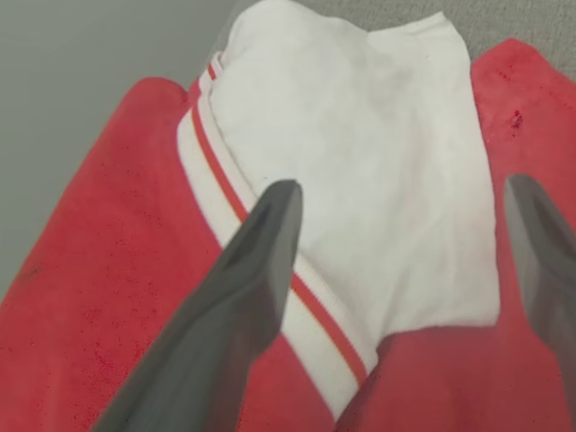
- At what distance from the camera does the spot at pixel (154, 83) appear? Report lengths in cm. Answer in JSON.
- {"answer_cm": 25.3}
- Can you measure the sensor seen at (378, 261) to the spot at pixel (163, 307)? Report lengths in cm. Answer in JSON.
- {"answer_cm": null}
